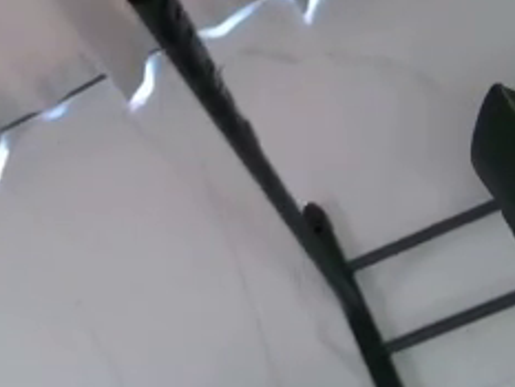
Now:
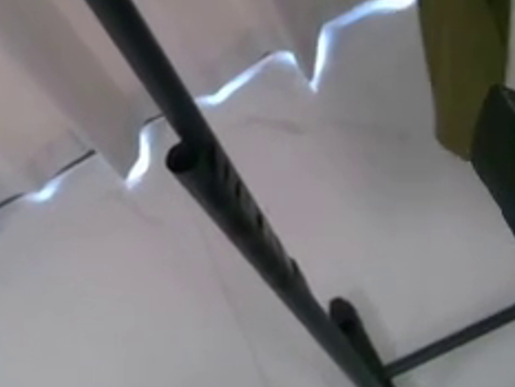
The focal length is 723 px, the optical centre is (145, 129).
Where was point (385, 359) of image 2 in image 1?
[349, 256]
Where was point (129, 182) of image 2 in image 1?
[133, 104]
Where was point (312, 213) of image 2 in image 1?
[297, 131]
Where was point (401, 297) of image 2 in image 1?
[370, 203]
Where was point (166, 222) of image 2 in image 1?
[165, 138]
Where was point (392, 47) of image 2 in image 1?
out of view
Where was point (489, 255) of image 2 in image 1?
[452, 167]
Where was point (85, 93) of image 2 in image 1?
[95, 18]
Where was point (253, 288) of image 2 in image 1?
[238, 195]
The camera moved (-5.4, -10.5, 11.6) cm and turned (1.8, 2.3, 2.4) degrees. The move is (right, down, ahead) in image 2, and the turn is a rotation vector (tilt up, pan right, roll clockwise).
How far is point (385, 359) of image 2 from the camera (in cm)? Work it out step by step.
Same point in image 1: (349, 256)
Lens distortion: small
Corrected for the turn = (349, 256) rotated by (-1.8, -2.3, -2.4) degrees = (325, 270)
Disparity in y = 270 − 359 = -89 px
Pixels from centre = 270 − 129 = 141 px
Depth = (focal length × move down − pixels from centre × move ahead) / disparity = (723 × (-10.5) − 141 × 11.6) / (-89) = (-7591.5 − 1635.6) / (-89) = -9227.1 / (-89) = 103.7 cm
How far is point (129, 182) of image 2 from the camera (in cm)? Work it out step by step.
Same point in image 1: (133, 104)
Lens distortion: small
Corrected for the turn = (133, 104) rotated by (-1.8, -2.3, -2.4) degrees = (103, 128)
Disparity in y = 128 − 182 = -54 px
Pixels from centre = 128 − 129 = -1 px
Depth = (focal length × move down − pixels from centre × move ahead) / disparity = (723 × (-10.5) − (-1) × 11.6) / (-54) = (-7591.5 − (-11.6)) / (-54) = -7579.9 / (-54) = 140.4 cm
